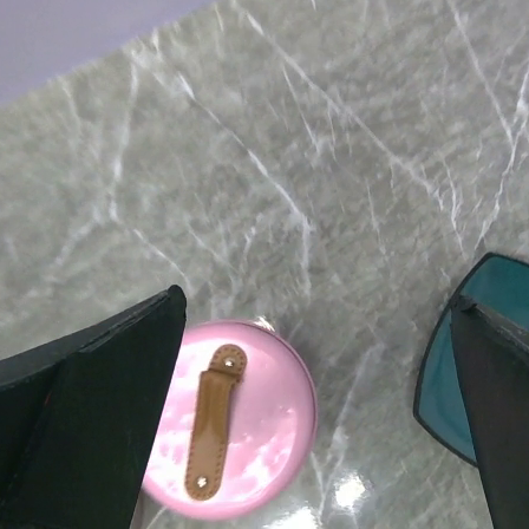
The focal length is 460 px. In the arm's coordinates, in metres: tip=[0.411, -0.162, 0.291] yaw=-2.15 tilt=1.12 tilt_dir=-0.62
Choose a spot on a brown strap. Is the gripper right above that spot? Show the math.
Brown strap: at (209, 441)
Spot straight below the gripper: (304, 339)
Error right in the picture ≈ -0.050 m
Error up in the picture ≈ -0.060 m
Picture right, in the arm's axes = (cos(yaw), sin(yaw)) = (cos(-2.15), sin(-2.15)) = (-0.547, -0.837)
Picture up, in the arm's axes = (-sin(yaw), cos(yaw)) = (0.837, -0.547)
Move = error right * picture right + error up * picture up = -0.050 * (-0.547, -0.837) + (-0.060) * (0.837, -0.547) = (-0.023, 0.075) m
New position = tip + move = (0.411, -0.162) + (-0.023, 0.075) = (0.388, -0.087) m
Distance to move = sqrt((-0.023)^2 + 0.075^2) = 0.078 m
Lined up (within 0.02 m)? 0.078 >= 0.02, so no
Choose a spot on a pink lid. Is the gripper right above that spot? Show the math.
Pink lid: at (272, 416)
Spot straight below the gripper: (304, 339)
Error right in the picture ≈ -0.019 m
Error up in the picture ≈ -0.048 m
Picture right, in the arm's axes = (cos(yaw), sin(yaw)) = (cos(-2.15), sin(-2.15)) = (-0.547, -0.837)
Picture up, in the arm's axes = (-sin(yaw), cos(yaw)) = (0.837, -0.547)
Move = error right * picture right + error up * picture up = -0.019 * (-0.547, -0.837) + (-0.048) * (0.837, -0.547) = (-0.030, 0.042) m
New position = tip + move = (0.411, -0.162) + (-0.030, 0.042) = (0.381, -0.120) m
Distance to move = sqrt((-0.030)^2 + 0.042^2) = 0.052 m
Lined up (within 0.02 m)? 0.052 >= 0.02, so no
